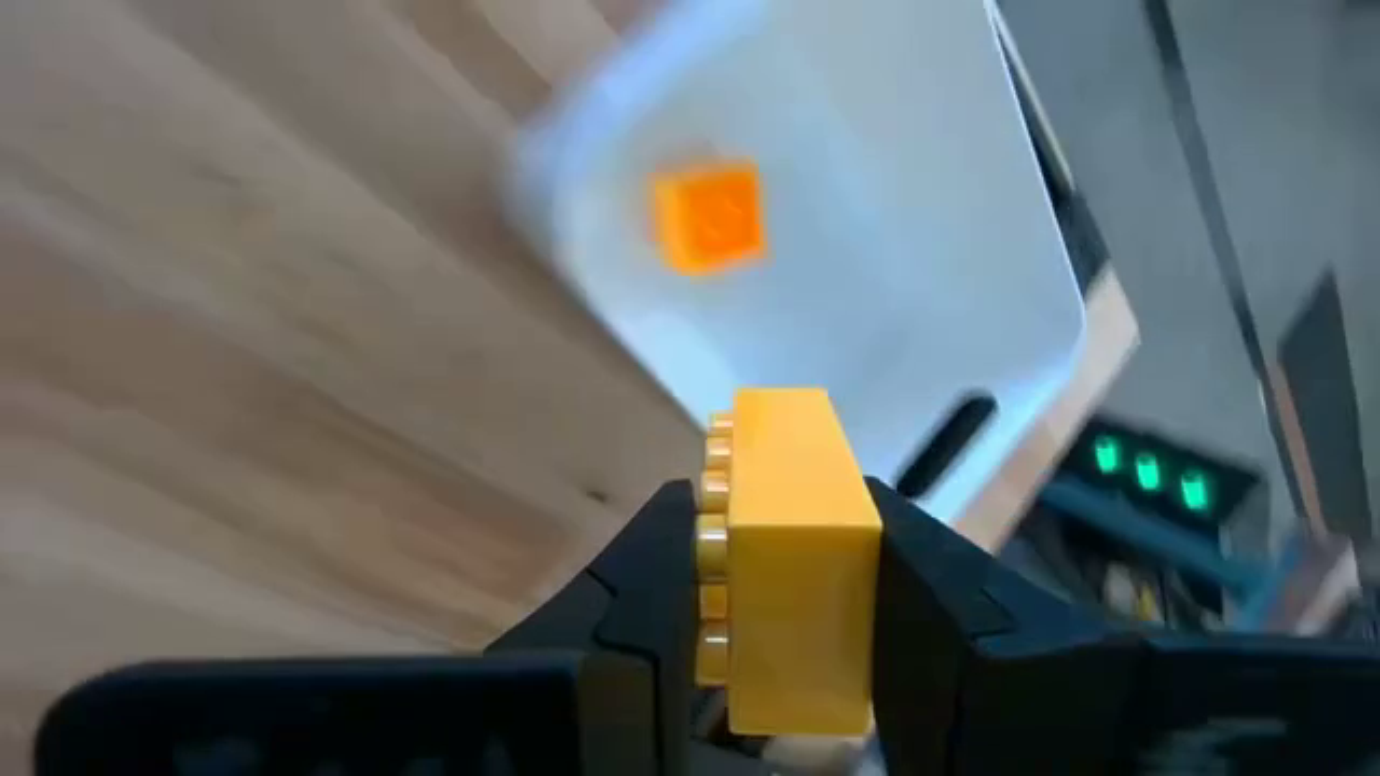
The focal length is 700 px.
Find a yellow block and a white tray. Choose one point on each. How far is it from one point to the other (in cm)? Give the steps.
Yellow block: at (803, 514), depth ≈ 8.7 cm
White tray: at (908, 305), depth ≈ 32.5 cm
Gap in the image plane ≈ 10.0 cm
Depth gap = 32.5 - 8.7 = 23.8 cm
Distance = √(gap in the image plane² + depth gap²) = √(10.0² + 23.8²) = 25.8 cm
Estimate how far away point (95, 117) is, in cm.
16.9
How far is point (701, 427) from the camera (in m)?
0.298
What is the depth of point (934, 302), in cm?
31.6
